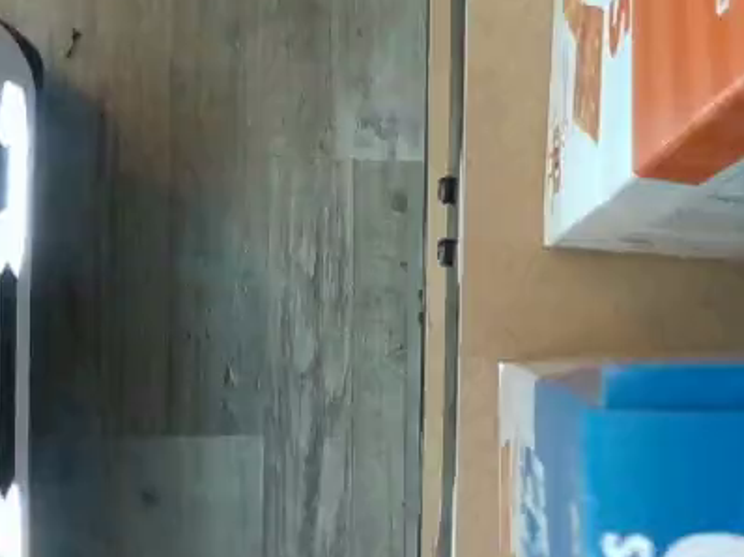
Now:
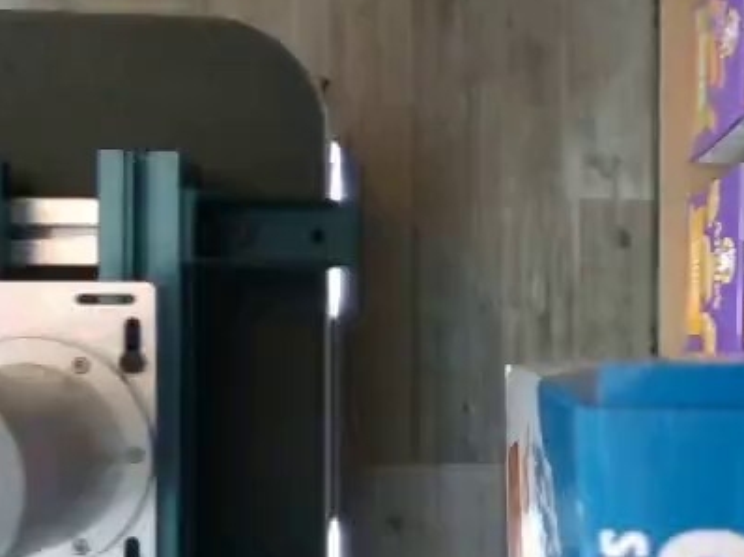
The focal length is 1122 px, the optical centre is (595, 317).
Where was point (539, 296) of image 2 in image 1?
[309, 259]
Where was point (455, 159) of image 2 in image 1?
[217, 116]
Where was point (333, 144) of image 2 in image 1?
[10, 86]
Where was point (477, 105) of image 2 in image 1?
[242, 59]
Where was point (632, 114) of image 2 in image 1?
[410, 73]
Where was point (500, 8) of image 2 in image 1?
out of view
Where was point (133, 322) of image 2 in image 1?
out of view
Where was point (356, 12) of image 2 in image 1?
out of view
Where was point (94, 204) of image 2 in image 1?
out of view
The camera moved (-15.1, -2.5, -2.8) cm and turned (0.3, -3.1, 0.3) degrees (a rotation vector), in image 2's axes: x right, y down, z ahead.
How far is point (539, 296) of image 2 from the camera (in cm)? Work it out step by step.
Same point in image 1: (309, 259)
Lens distortion: small
With the camera's turn undone = (309, 259) rotated by (-0.3, 3.1, -0.3) degrees = (373, 267)
Disparity in x = 373 − 539 = -166 px
Pixels from centre = 373 − 595 = -222 px
Depth = (focal length × move right − pixels from centre × move ahead) ÷ disparity = (1122 × (-15.1) − (-222) × (-2.8)) ÷ (-166) = (-16942.2 − 621.6) ÷ (-166) = -17563.8 ÷ (-166) = 105.8 cm
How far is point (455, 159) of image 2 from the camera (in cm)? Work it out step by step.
Same point in image 1: (217, 116)
Lens distortion: small
With the camera's turn undone = (217, 116) rotated by (-0.3, 3.1, -0.3) degrees = (283, 127)
Disparity in x = 283 − 455 = -172 px
Pixels from centre = 283 − 595 = -312 px
Depth = (focal length × move right − pixels from centre × move ahead) ÷ disparity = (1122 × (-15.1) − (-312) × (-2.8)) ÷ (-172) = (-16942.2 − 873.6) ÷ (-172) = -17815.8 ÷ (-172) = 103.6 cm
